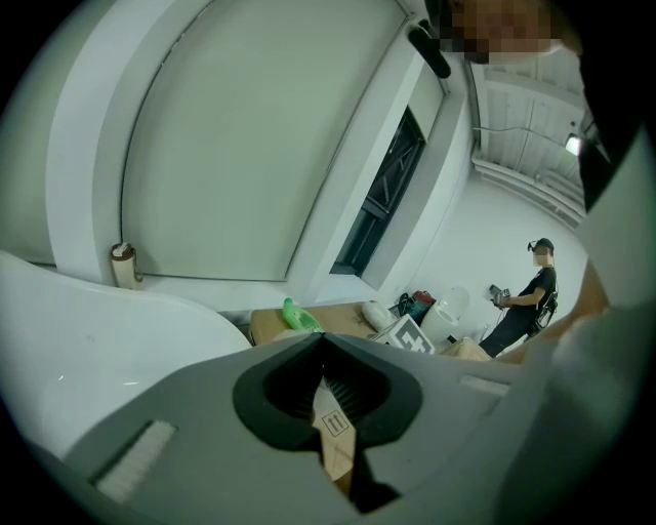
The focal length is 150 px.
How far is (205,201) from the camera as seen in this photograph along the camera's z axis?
0.466 metres

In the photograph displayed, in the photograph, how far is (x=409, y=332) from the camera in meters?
0.167

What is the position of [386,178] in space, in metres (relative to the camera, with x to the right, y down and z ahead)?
(0.562, -0.761, 1.297)

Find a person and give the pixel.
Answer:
(528,292)

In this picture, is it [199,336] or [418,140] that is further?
[418,140]

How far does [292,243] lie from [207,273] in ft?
1.441

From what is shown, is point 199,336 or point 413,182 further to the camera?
point 413,182

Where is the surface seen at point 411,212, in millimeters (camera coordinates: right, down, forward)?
(734, -411, 1213)

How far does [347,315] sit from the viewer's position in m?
0.666

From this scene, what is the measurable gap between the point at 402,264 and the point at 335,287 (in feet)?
2.483

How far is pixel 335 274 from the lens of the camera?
1.363m

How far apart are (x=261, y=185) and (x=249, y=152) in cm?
13.6

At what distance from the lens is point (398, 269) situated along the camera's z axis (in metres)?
1.433

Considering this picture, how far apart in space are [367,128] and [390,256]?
3.416ft

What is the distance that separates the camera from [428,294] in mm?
2147

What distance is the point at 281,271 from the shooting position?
0.852 metres

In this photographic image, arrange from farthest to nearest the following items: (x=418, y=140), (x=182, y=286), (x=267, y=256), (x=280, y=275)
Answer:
1. (x=418, y=140)
2. (x=280, y=275)
3. (x=267, y=256)
4. (x=182, y=286)

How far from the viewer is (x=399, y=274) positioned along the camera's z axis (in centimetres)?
153.8
